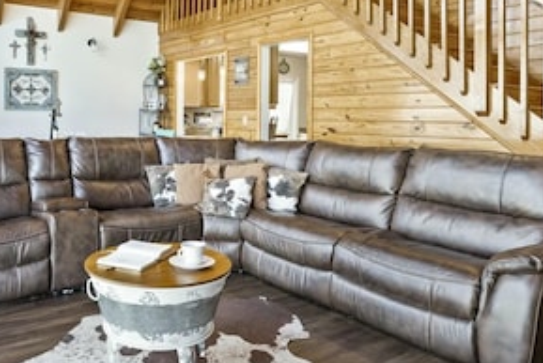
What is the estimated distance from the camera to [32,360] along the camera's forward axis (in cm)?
243

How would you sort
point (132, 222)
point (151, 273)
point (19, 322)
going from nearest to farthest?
point (151, 273)
point (19, 322)
point (132, 222)

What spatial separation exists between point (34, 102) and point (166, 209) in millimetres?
4275

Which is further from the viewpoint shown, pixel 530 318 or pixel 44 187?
pixel 44 187

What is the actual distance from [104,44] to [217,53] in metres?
1.99

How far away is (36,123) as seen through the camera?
23.3 feet

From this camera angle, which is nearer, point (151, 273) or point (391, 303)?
point (151, 273)

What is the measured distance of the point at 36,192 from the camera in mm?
3659

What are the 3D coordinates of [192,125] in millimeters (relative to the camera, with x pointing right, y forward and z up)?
(-1326, 8093, 927)

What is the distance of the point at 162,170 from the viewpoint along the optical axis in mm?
4249

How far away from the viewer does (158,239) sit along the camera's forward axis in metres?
3.81

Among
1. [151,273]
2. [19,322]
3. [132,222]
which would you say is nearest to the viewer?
[151,273]

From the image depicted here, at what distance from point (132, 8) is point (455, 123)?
5365 millimetres

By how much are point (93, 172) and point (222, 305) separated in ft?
5.17

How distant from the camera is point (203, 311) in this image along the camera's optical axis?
2312mm

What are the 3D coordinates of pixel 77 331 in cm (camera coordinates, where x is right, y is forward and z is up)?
(-110, 279, -84)

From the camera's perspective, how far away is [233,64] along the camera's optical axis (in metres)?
6.81

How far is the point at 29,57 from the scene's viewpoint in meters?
6.87

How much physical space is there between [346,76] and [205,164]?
6.39 ft

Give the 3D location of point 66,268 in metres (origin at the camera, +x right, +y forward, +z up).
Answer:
(-1.40, 3.29, -0.59)

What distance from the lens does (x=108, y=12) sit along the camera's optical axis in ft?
24.8

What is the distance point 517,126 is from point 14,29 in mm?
6363
